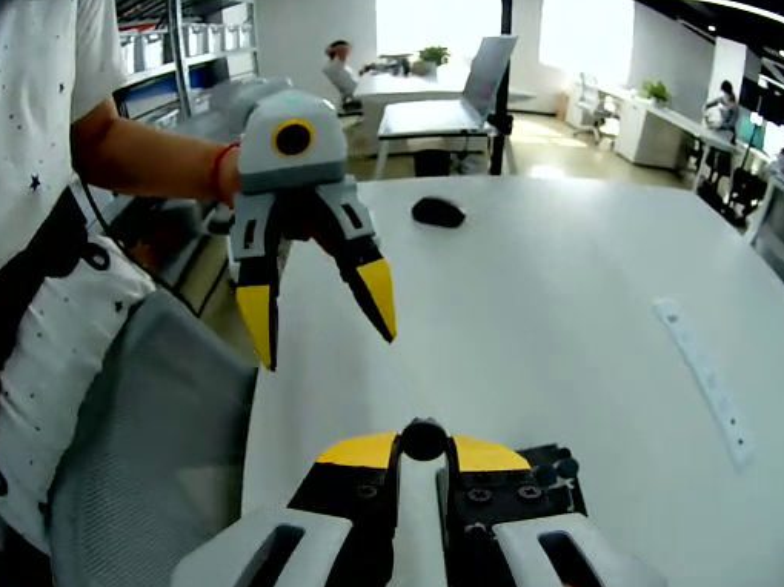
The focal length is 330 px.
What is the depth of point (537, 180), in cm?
72.6
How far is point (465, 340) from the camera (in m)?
0.390
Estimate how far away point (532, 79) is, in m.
3.724
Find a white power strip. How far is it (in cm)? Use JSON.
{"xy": [683, 332], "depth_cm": 37.9}
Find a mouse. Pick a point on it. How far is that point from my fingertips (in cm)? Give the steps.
Where the fingertips would meet: pixel (426, 430), depth ≈ 12.5 cm
Mouse: pixel (437, 211), depth ≈ 57.1 cm
Ahead = object depth − fingertip depth = 57.1 − 12.5 = 44.6 cm
Right of the fingertips ≈ 3.3 cm
Down from the fingertips ≈ -18.6 cm
Total distance = √(ahead² + right² + down²) = √(44.6² + 3.3² + (-18.6)²) = 48.4 cm
